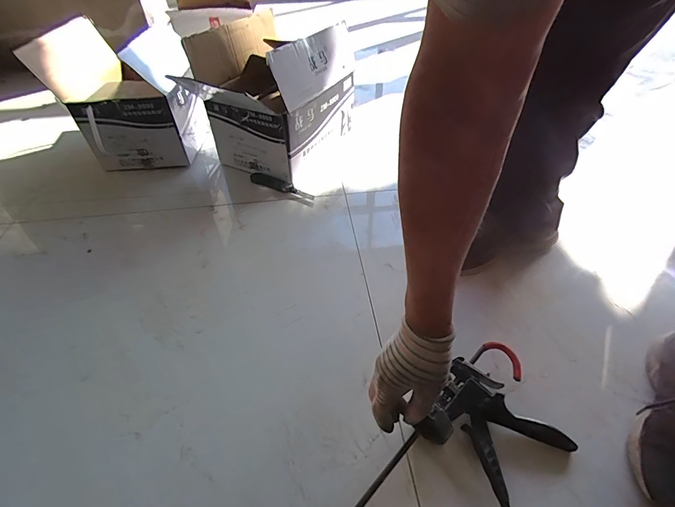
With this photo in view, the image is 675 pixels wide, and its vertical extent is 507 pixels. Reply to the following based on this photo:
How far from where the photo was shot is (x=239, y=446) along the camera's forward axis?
1.600 ft

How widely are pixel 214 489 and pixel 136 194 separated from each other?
718 mm

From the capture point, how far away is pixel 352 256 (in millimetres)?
741

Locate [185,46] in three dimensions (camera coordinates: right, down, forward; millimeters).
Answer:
(-373, -507, 866)

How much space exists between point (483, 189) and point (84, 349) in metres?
0.65

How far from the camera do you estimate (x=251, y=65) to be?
40.31 inches

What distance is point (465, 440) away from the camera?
0.47 m

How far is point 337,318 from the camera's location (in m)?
0.64

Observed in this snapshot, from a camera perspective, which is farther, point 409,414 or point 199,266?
point 199,266

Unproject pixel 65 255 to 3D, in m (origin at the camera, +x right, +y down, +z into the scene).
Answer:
(-0.593, 0.005, 0.770)

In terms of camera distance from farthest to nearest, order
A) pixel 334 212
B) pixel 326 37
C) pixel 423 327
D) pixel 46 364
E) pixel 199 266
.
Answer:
pixel 326 37 > pixel 334 212 > pixel 199 266 > pixel 46 364 > pixel 423 327

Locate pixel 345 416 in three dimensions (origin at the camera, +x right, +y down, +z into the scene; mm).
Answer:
(12, 236, 512)

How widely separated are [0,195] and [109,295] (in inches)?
21.25

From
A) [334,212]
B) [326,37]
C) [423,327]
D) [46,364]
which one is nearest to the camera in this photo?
[423,327]

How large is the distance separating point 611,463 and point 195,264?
742mm

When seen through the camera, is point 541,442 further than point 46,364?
No

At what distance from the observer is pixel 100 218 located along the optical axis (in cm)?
84.4

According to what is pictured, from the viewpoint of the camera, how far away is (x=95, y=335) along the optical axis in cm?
61.0

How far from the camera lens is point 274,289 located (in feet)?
2.25

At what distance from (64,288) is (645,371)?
40.58 inches

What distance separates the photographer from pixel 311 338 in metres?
0.61

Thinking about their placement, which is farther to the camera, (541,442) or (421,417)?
(541,442)

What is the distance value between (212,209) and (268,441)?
1.894 feet
